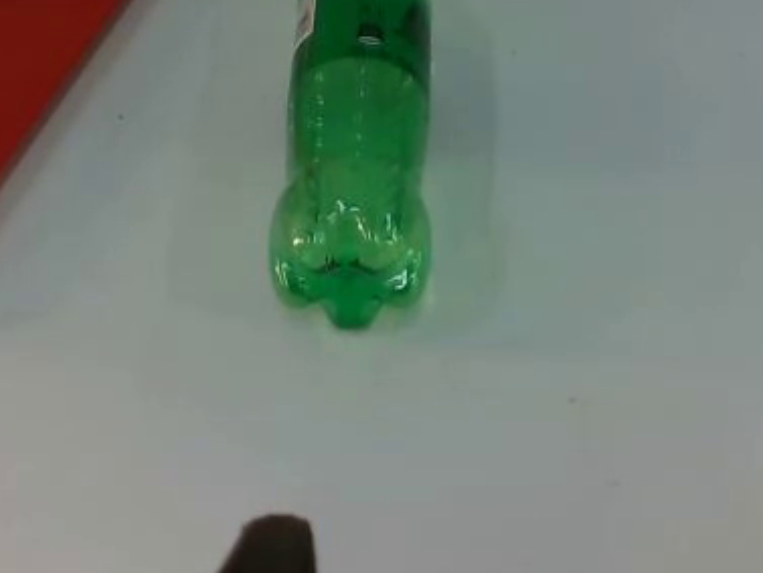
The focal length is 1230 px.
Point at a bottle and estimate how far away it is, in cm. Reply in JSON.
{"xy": [353, 227], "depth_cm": 45.0}
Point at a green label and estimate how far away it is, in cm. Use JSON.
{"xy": [361, 13], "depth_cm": 51.5}
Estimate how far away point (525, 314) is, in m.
0.49
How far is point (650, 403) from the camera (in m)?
0.46
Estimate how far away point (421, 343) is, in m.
0.48
